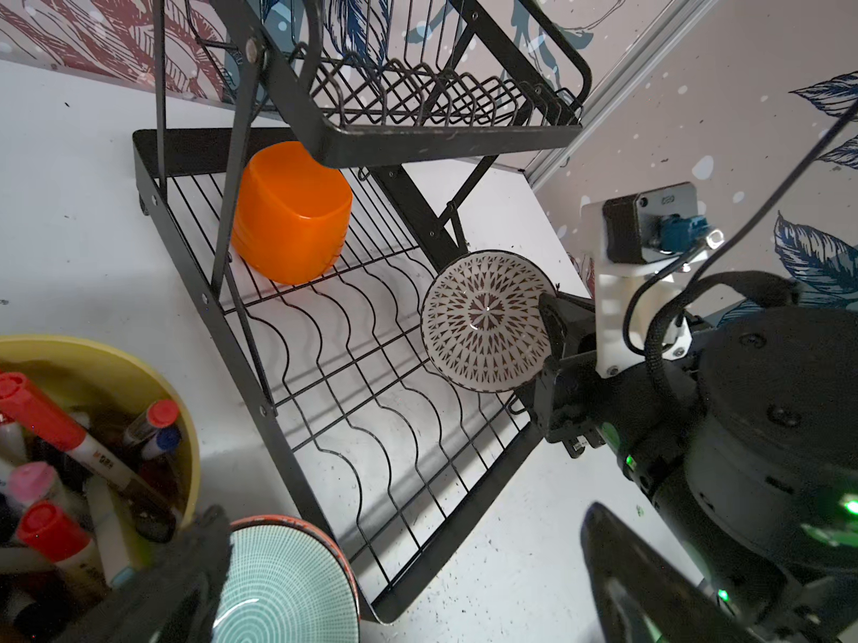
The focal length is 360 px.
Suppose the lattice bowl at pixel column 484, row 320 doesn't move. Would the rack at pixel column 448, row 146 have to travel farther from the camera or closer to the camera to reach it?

farther

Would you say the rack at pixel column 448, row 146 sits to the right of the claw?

yes

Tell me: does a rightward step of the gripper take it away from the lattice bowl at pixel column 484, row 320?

no

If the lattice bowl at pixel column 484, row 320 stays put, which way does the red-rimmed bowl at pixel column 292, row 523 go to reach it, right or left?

right

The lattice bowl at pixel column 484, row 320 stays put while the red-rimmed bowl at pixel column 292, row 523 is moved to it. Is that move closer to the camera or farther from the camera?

farther

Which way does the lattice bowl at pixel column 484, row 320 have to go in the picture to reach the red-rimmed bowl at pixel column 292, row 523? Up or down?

down

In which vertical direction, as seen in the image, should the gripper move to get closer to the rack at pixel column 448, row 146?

up

